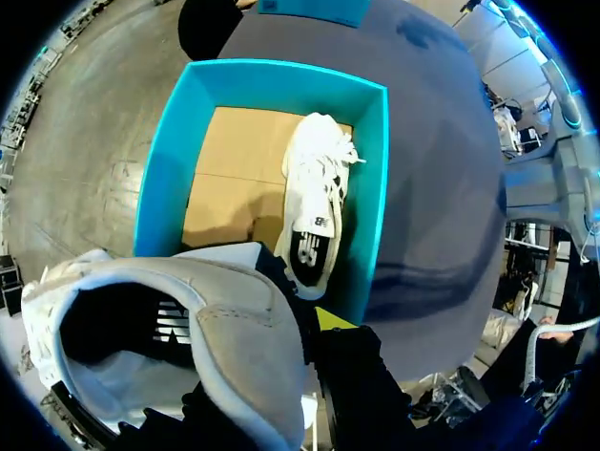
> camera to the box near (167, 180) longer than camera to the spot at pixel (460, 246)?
no
